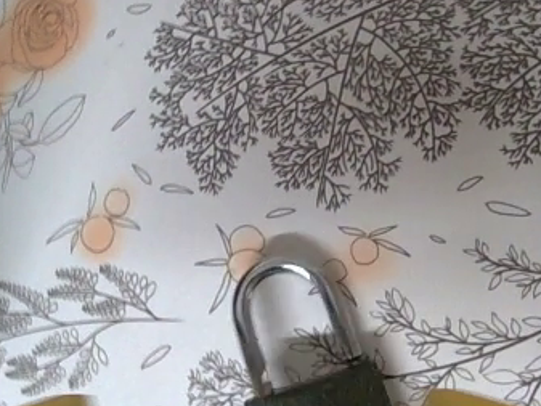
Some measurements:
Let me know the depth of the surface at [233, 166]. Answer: Depth: 164 millimeters.
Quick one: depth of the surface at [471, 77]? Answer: The depth is 142 millimeters.
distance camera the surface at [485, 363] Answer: 140 millimeters or so.
